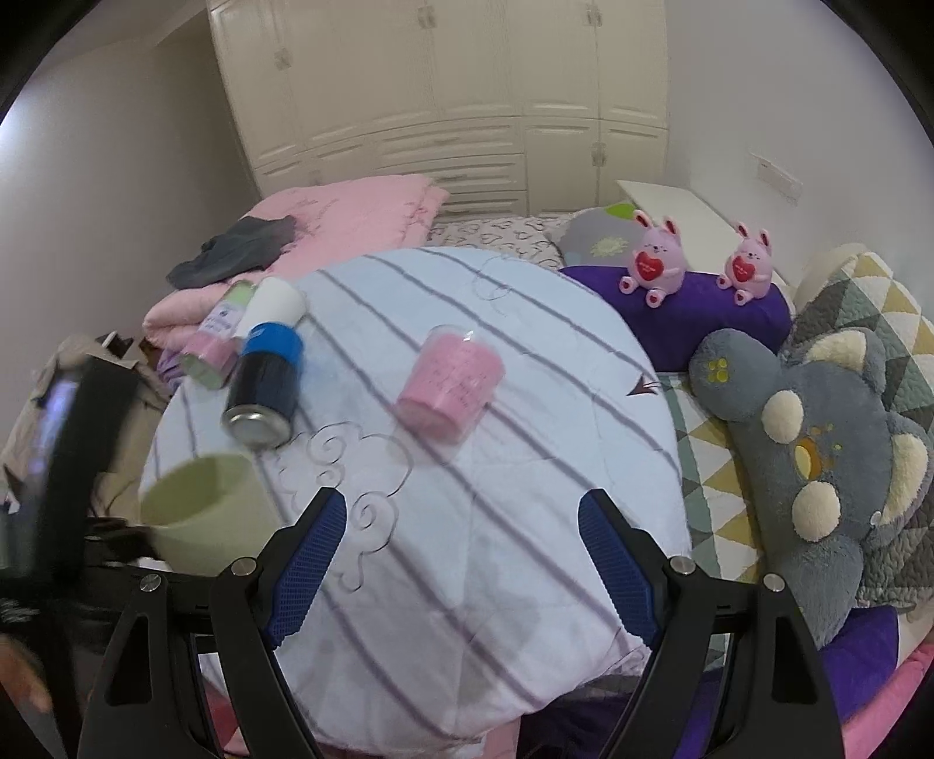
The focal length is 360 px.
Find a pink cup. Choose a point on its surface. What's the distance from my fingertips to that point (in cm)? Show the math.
Where the fingertips would meet: pixel (463, 499), depth ≈ 12.9 cm
Pink cup: pixel (455, 375), depth ≈ 24.9 cm
Ahead = object depth - fingertip depth = 24.9 - 12.9 = 12.0 cm
Right of the fingertips ≈ -0.5 cm
Down from the fingertips ≈ -5.4 cm
Distance = sqrt(ahead^2 + right^2 + down^2) = sqrt(12.0^2 + (-0.5)^2 + (-5.4)^2) = 13.2 cm
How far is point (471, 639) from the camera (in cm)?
18.2
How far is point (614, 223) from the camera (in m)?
1.044
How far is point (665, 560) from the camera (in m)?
0.072
